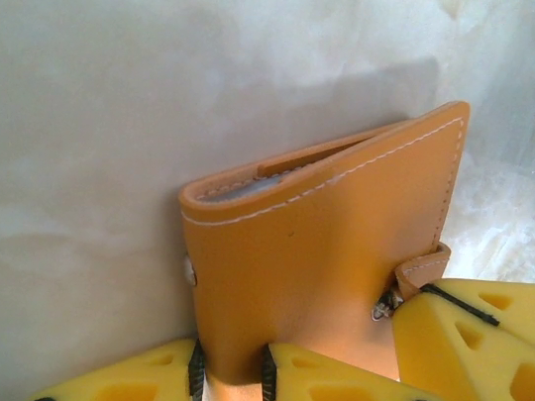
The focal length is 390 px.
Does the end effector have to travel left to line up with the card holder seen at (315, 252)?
no

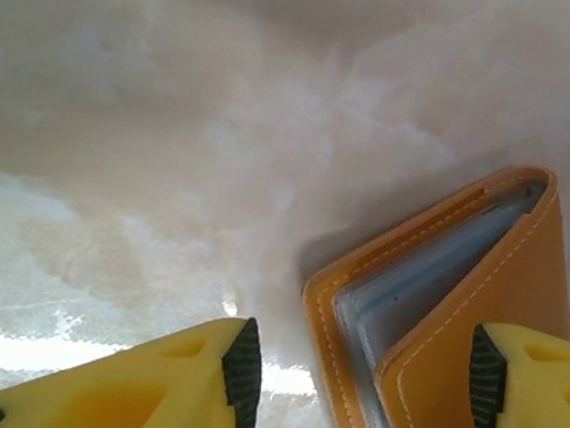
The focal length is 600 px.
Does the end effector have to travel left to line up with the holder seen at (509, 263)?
no

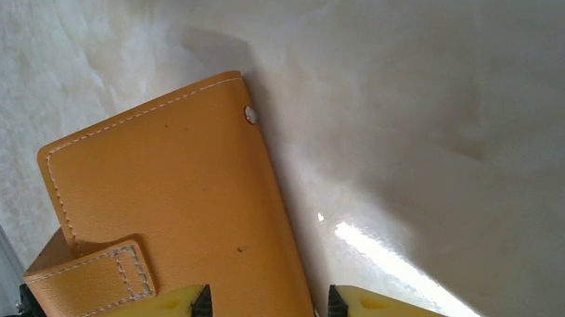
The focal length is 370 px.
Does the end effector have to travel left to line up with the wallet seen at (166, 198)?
yes

